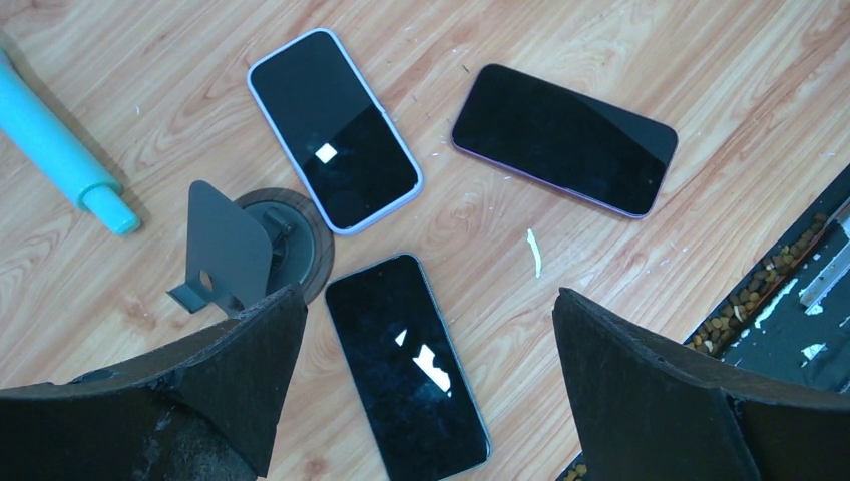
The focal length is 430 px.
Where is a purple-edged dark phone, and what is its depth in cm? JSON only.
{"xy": [564, 138], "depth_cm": 30.0}
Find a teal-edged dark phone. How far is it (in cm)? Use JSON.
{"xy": [406, 366], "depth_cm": 28.7}
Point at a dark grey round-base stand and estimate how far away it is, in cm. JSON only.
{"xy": [236, 246], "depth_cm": 25.6}
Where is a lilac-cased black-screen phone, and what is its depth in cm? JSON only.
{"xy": [334, 129], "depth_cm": 31.1}
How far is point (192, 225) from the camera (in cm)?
27.0
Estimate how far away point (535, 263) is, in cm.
29.8
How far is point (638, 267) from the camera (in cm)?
29.2
